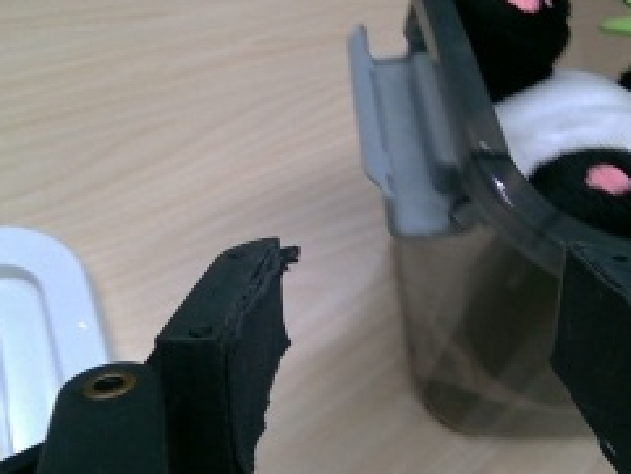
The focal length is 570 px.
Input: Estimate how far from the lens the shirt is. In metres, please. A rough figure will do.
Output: I don't see any shirt in this image.
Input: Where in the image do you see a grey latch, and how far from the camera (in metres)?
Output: (x=396, y=140), 0.17 m
